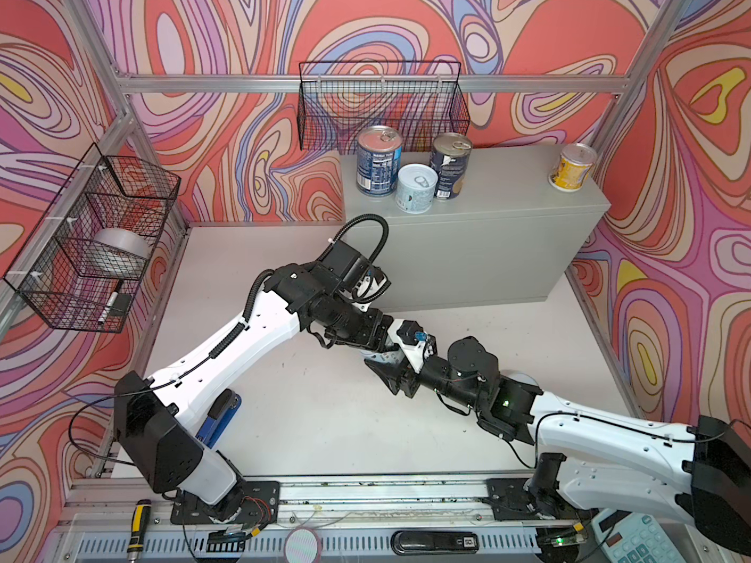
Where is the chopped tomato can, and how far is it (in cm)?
(451, 151), 73.1 cm
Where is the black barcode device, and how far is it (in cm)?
(402, 543), 65.6 cm
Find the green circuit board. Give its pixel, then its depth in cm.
(220, 540), 71.6 cm
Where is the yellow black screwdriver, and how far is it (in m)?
(141, 515), 0.706 m
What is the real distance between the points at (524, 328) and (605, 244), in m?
0.314
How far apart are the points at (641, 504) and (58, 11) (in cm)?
128.3
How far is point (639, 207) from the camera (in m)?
0.914
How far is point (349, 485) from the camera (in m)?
0.776
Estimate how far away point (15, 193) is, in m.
0.654
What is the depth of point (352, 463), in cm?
79.3
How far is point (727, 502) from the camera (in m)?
0.397
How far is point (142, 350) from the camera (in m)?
1.002
